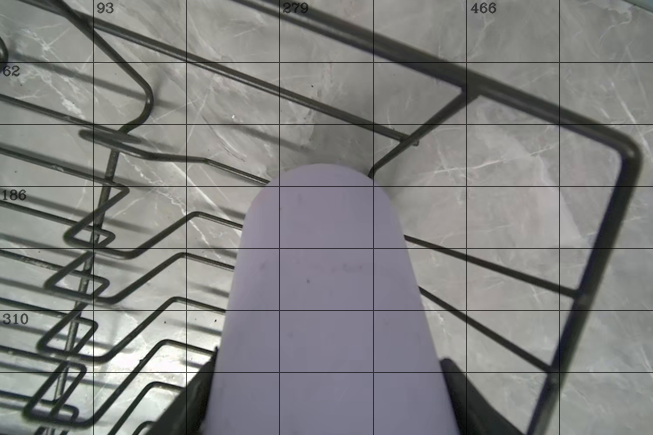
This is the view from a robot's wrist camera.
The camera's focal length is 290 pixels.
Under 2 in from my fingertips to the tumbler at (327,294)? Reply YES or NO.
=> YES
